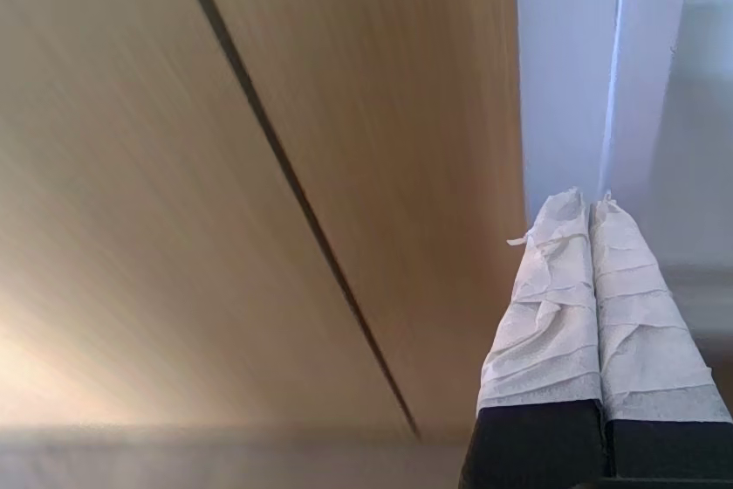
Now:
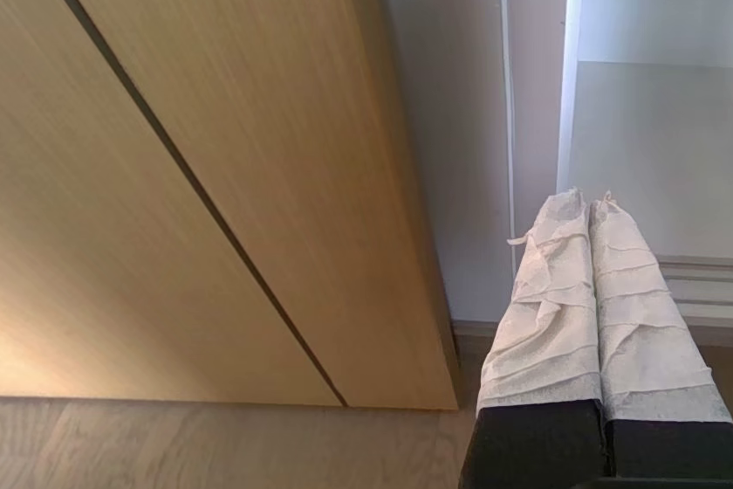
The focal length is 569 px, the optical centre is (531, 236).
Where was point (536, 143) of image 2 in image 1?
[627, 164]
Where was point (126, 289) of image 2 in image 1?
[215, 325]
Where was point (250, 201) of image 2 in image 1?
[361, 234]
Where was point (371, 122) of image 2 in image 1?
[504, 152]
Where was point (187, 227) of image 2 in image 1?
[291, 262]
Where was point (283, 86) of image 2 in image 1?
[421, 120]
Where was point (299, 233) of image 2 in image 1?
[406, 265]
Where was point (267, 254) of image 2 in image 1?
[367, 286]
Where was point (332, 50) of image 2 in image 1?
[479, 82]
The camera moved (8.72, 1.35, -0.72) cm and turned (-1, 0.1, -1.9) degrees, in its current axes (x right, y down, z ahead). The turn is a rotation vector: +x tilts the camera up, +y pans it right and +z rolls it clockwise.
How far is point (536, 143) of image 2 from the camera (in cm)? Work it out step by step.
In image 1: (627, 164)
Lens distortion: small
Corrected for the turn = (627, 164) rotated by (1, -0.1, 1.9) degrees = (629, 157)
Shift in x = 629 - 536 = 93 px
Pixels from centre = 629 - 531 = 98 px
Depth = (focal length * move right - pixels from centre * move ahead) / shift = (569 * 8.72 - 98 * (-0.72)) / 93 = (4961.68 - (-70.56)) / 93 = 5032.24 / 93 = 54.1 cm
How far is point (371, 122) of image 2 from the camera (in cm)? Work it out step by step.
In image 1: (504, 152)
Lens distortion: small
Corrected for the turn = (504, 152) rotated by (1, -0.1, 1.9) degrees = (506, 141)
Shift in x = 506 - 371 = 135 px
Pixels from centre = 506 - 531 = -25 px
Depth = (focal length * move right - pixels from centre * move ahead) / shift = (569 * 8.72 - (-25) * (-0.72)) / 135 = (4961.68 - 18) / 135 = 4943.68 / 135 = 36.6 cm
